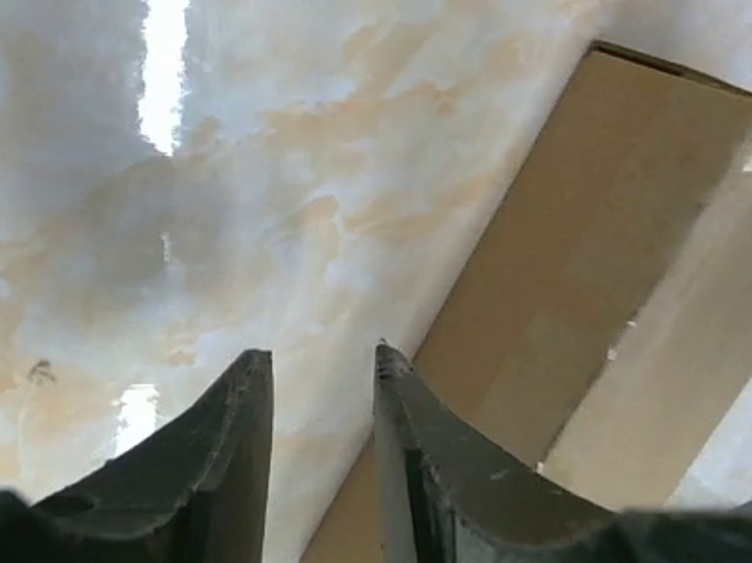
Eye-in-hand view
- Do you need to move left to be aligned with the box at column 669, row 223? Return JSON.
- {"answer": false}
- If the hand keeps moving straight where it points, how far until the fingertips are level with the box? Report lengths in millimeters. No need to be exact. Return JSON.
- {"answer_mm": 37}
